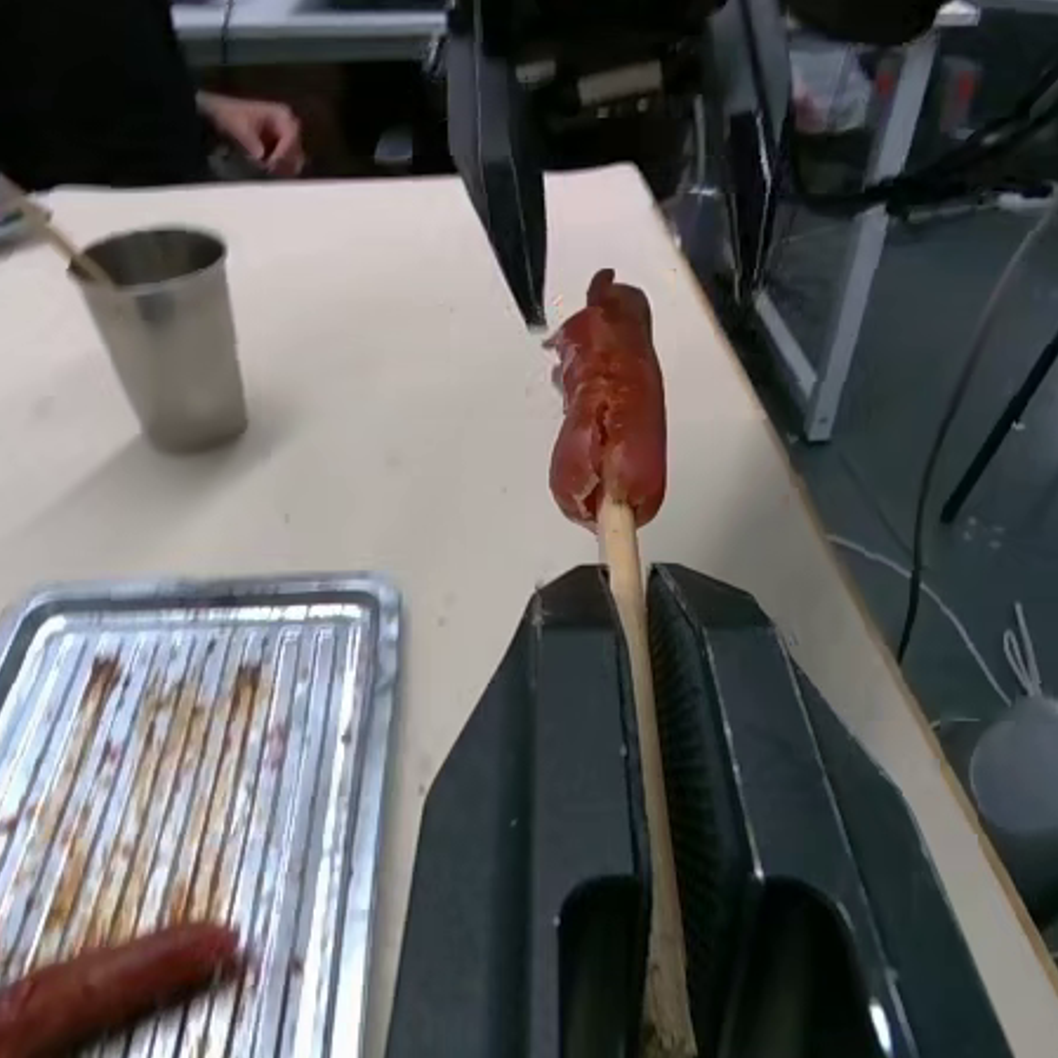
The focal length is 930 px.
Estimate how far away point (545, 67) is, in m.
0.19
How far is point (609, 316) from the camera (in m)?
0.16
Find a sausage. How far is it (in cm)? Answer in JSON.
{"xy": [613, 439], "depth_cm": 12.8}
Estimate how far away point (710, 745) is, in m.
0.07
